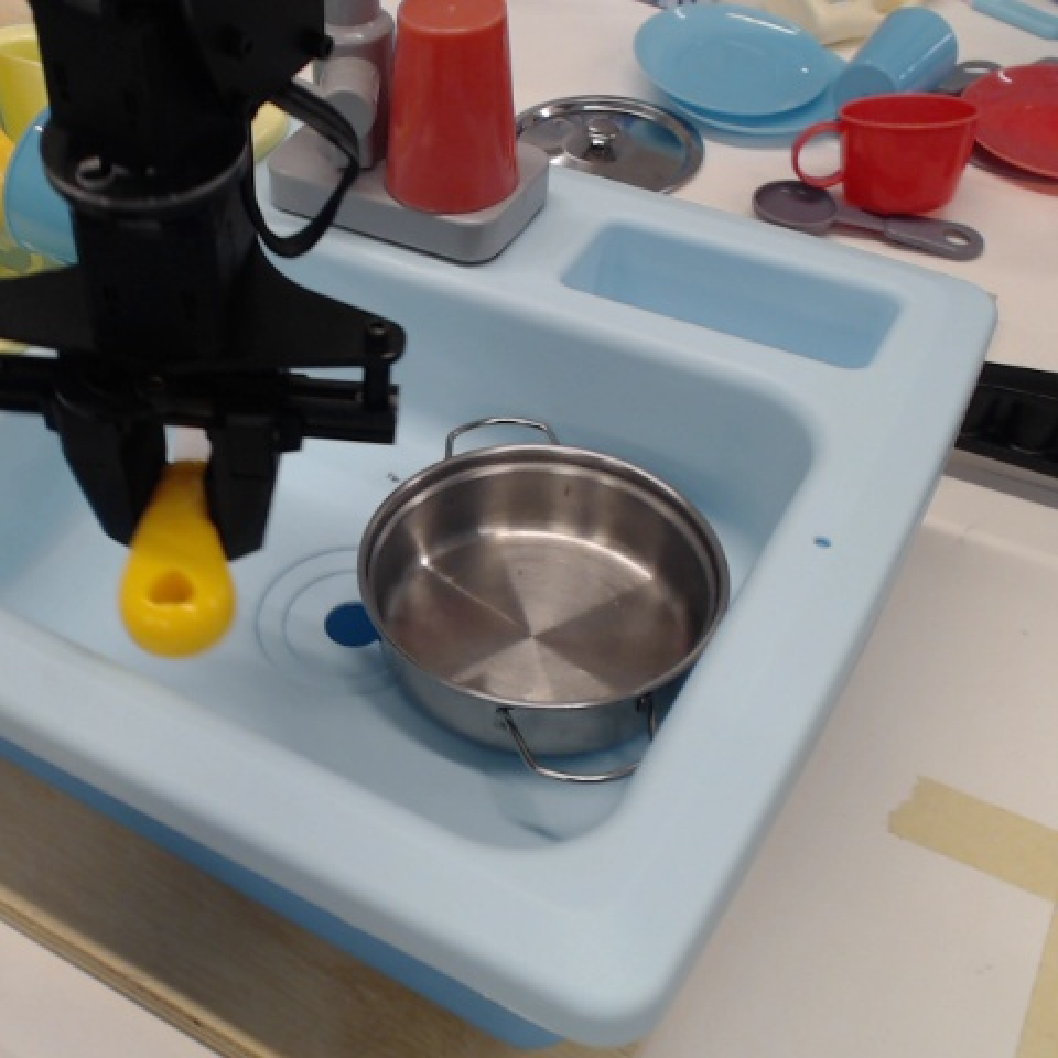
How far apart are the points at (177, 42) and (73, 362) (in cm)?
8.9
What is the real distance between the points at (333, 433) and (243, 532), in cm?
3.6
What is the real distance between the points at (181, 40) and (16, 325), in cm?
8.4
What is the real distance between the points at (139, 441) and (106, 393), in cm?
2.5
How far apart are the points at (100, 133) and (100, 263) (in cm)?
2.9
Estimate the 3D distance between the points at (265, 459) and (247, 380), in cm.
1.8
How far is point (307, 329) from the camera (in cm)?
29.0
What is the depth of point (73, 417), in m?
0.30
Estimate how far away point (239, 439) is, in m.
0.30
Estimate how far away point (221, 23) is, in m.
0.23
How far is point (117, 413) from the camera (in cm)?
30.3
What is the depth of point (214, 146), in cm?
25.4
